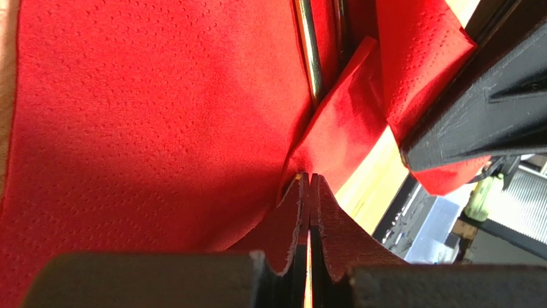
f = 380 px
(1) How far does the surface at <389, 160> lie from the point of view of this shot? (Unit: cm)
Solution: 24.9 cm
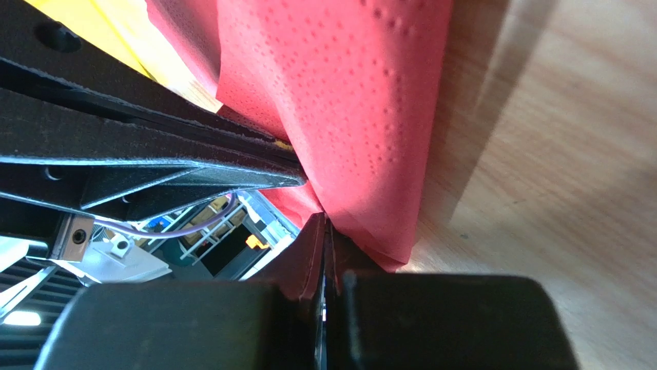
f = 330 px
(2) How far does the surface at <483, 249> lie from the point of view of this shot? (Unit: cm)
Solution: 7.4 cm
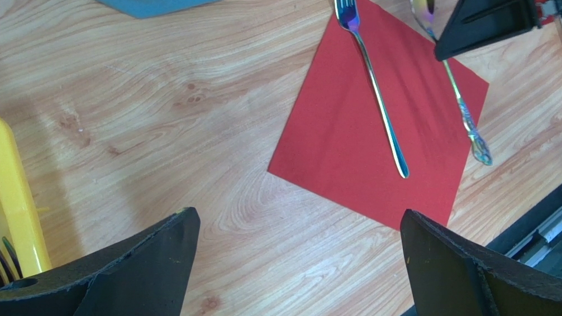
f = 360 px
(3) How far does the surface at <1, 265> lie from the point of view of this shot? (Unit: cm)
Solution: 24.0 cm
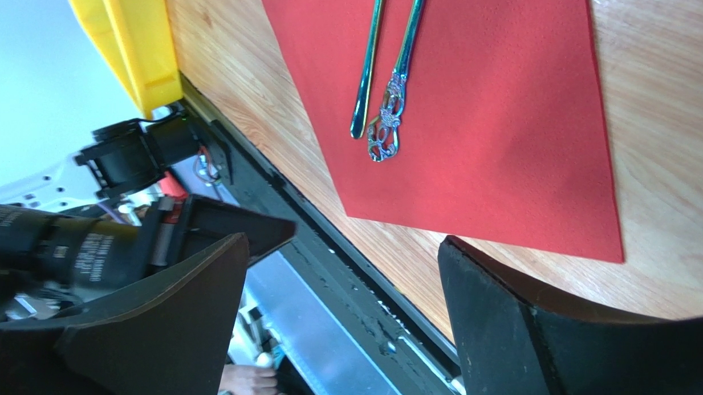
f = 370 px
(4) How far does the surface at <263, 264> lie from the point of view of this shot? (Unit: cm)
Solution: 61.1 cm
